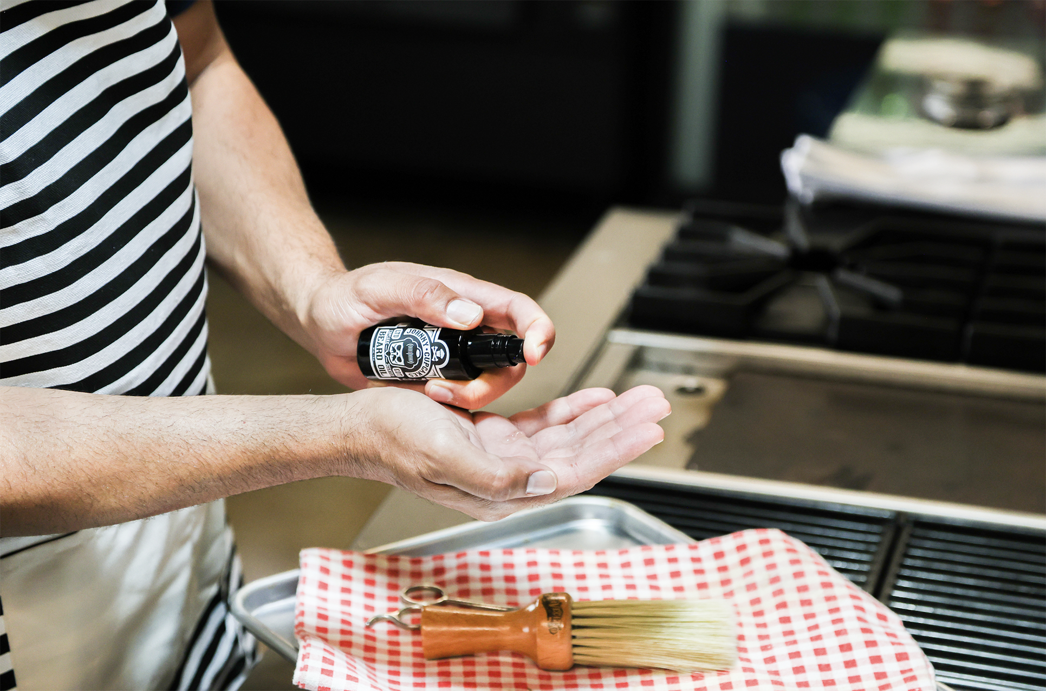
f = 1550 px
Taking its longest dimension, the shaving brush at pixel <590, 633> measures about 19.5 centimeters.
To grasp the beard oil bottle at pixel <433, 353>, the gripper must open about 3.3 centimeters.
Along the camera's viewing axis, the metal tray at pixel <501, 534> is 110.2 centimeters out.
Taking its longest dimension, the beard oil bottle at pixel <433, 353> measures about 10.5 centimeters.
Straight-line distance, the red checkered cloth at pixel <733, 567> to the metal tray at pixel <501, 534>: 17.0 centimeters.
